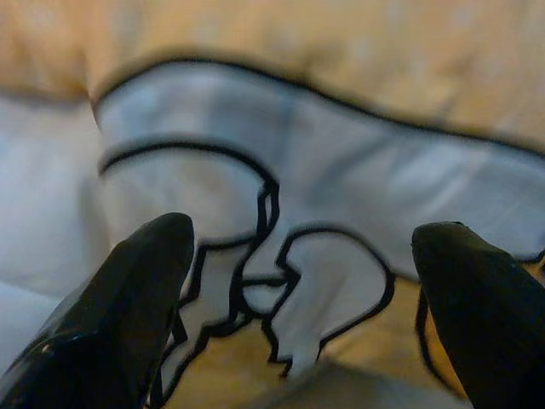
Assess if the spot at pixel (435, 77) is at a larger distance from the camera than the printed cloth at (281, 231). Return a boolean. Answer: false
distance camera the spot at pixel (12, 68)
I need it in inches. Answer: It's roughly 6.1 inches from the lens.
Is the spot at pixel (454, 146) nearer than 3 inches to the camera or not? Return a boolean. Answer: false
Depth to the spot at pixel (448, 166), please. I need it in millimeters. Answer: About 174 millimeters from the camera.
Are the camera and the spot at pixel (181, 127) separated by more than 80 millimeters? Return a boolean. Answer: true
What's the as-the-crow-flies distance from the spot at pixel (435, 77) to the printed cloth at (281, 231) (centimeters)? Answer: It's about 10.9 centimeters.
